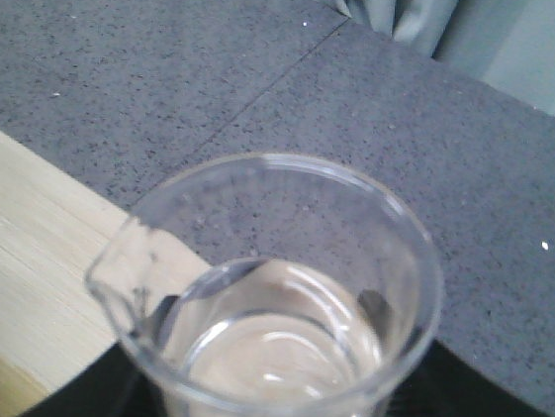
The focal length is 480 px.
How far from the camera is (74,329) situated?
197 mm

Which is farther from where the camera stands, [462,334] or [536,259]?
[536,259]

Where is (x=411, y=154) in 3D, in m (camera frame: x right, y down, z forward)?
(0.097, -0.039, 0.351)

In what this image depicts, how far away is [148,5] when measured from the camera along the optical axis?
40.1 cm

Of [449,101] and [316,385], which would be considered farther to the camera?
[449,101]

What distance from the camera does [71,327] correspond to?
19.7 centimetres

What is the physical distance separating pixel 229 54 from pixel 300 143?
0.11m

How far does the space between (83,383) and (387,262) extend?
0.12 m

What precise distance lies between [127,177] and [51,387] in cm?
12.6

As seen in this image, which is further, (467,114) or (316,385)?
(467,114)

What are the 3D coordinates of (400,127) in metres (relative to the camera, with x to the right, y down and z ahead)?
(0.094, -0.062, 0.370)

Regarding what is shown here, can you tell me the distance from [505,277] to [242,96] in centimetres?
21.0

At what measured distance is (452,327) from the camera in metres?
0.26

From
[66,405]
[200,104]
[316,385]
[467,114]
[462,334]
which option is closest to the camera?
[66,405]

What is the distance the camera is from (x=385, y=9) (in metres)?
0.44

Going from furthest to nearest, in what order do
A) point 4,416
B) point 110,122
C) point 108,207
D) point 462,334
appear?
point 110,122
point 462,334
point 108,207
point 4,416

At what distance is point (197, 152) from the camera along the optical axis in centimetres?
30.3

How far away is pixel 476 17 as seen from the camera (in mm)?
434

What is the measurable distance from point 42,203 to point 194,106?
0.13 meters

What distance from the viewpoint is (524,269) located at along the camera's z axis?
11.87 inches

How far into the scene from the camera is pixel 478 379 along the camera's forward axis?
7.8 cm

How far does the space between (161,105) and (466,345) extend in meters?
0.23

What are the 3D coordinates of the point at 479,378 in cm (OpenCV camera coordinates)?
(3.2, 2.7, 7.8)
